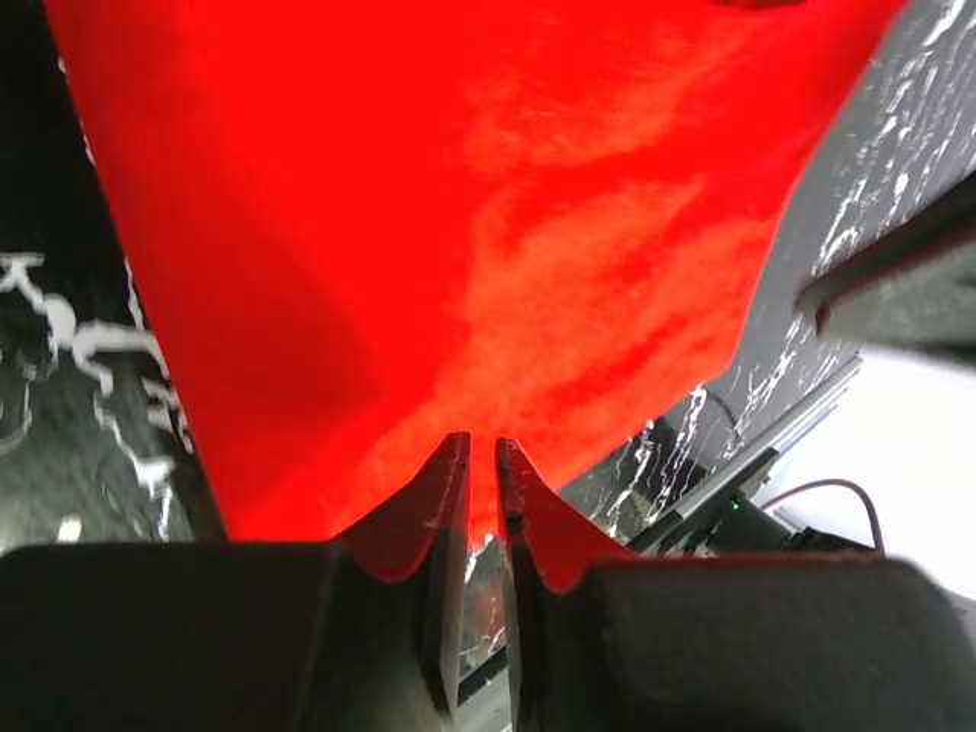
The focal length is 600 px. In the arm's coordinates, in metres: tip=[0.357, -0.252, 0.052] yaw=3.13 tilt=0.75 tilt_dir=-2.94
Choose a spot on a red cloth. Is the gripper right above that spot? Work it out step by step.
Red cloth: pixel (412, 221)
Spot straight below the gripper: (406, 383)
Gap right in the image ≈ 0.006 m
Gap up in the image ≈ 0.047 m
Image right, in the arm's axes = (cos(yaw), sin(yaw)) = (cos(3.13), sin(3.13)) = (-1.000, 0.012)
Image up, in the arm's axes = (-sin(yaw), cos(yaw)) = (-0.012, -1.000)
Move = gap right * image right + gap up * image up = 0.006 * (-1.000, 0.012) + 0.047 * (-0.012, -1.000) = (-0.007, -0.047) m
Target = tip + move = (0.357, -0.252) + (-0.007, -0.047) = (0.350, -0.299) m
Distance to move = sqrt((-0.007)^2 + (-0.047)^2) = 0.048 m
Lined up (within 0.02 m)? 0.048 >= 0.02, so no
